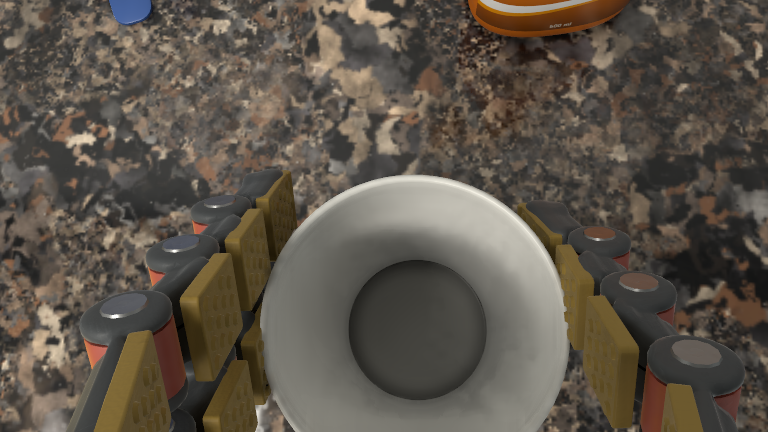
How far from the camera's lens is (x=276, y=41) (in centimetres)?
32.0

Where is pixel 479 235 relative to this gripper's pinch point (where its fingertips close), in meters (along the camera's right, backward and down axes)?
(0.020, -0.010, -0.006)

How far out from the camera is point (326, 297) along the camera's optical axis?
20.0 cm

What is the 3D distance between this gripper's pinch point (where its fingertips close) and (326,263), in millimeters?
29

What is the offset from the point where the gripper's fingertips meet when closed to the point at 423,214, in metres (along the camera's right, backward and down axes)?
(0.004, -0.012, -0.013)

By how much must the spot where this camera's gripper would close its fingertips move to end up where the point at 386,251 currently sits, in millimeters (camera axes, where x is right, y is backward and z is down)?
(-7, -52, 1)

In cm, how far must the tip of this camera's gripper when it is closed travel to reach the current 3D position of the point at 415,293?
7.6

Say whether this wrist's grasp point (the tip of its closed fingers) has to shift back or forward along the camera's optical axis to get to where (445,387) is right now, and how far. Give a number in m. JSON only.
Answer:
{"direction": "forward", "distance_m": 0.066}

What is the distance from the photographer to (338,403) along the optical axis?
180 millimetres

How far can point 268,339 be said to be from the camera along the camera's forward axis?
148mm

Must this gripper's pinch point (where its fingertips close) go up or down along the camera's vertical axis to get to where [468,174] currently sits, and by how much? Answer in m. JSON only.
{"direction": "up", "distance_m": 0.032}

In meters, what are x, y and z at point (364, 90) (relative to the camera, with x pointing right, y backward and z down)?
(-0.010, -0.312, -0.064)

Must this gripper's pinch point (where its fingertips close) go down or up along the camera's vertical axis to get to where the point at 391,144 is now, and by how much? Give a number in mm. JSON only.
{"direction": "up", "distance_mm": 48}

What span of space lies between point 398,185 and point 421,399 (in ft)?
0.367

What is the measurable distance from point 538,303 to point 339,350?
0.084 meters

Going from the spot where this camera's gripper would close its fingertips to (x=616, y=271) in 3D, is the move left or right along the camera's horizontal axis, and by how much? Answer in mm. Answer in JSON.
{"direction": "right", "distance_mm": 45}

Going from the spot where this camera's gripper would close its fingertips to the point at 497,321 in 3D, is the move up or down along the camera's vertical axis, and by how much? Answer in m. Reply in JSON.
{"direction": "down", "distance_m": 0.025}

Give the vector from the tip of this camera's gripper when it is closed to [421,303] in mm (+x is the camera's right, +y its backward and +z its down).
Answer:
(7, -73, 22)

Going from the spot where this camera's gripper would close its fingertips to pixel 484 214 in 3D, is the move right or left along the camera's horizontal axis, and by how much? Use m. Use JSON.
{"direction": "right", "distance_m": 0.019}

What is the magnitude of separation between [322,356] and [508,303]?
62mm
